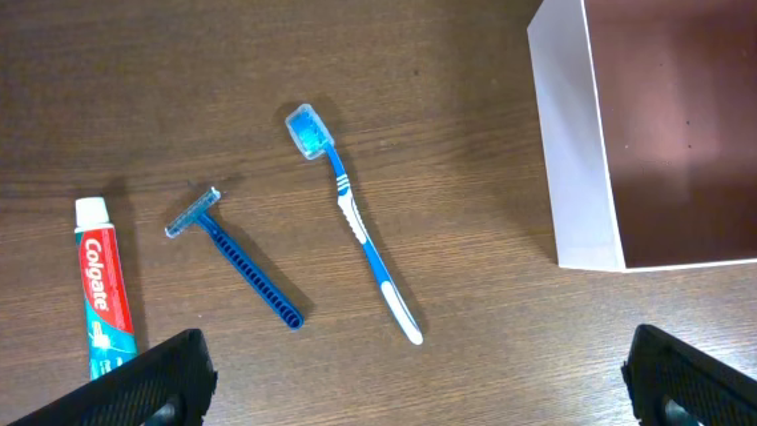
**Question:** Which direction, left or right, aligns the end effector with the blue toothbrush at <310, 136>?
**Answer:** It's left for the blue toothbrush at <310, 136>.

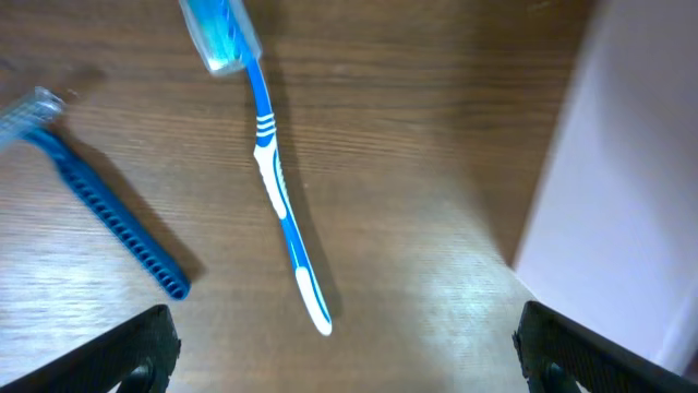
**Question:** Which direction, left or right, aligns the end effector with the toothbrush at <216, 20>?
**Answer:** It's left for the toothbrush at <216, 20>.

